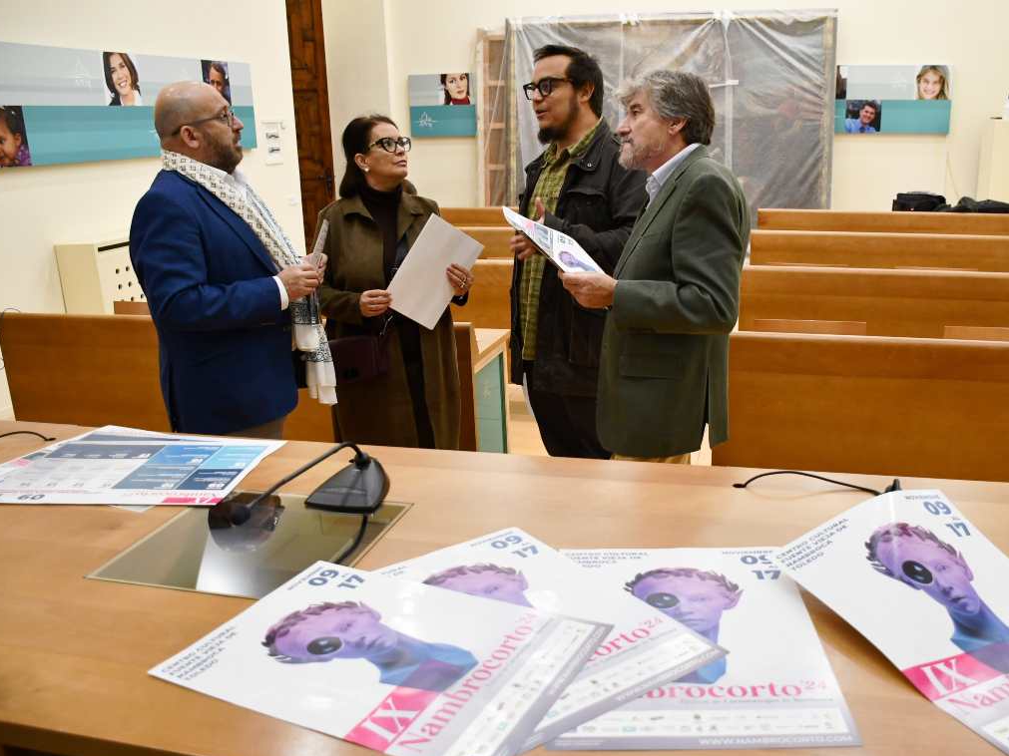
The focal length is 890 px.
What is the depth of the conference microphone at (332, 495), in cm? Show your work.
Edges: (210, 509), (388, 492)
Actual size across the line of sight ~ 27.7 cm
Size in the image = sqrt((388 - 210)**2 + (509 - 492)**2) = 179 px
Distance = focal length * actual size / size in the image = 890 * 27.7 / 179 = 137.7 cm
